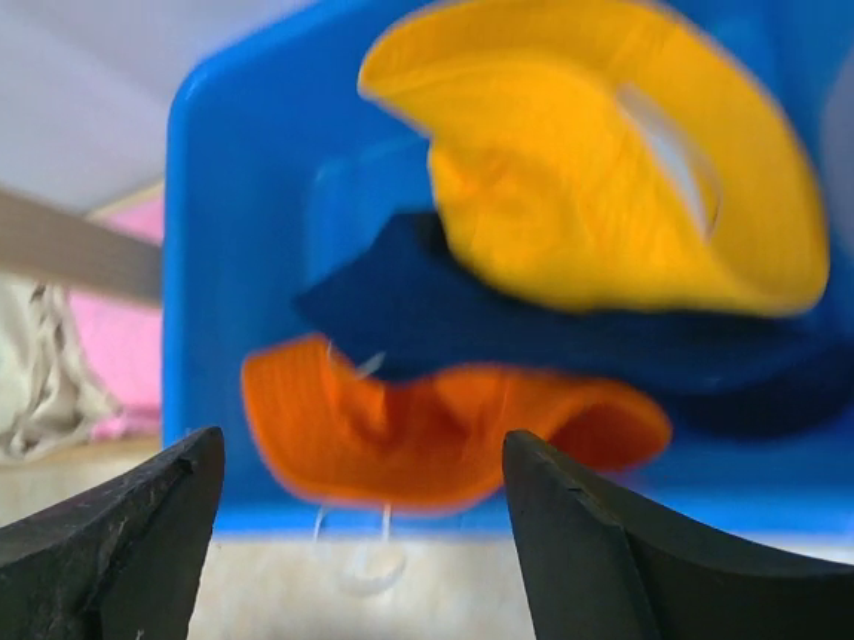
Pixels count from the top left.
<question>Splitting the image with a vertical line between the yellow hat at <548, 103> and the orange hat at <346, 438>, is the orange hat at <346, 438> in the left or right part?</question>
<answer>left</answer>
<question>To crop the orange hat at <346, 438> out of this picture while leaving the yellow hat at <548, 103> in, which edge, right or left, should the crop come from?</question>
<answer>left</answer>
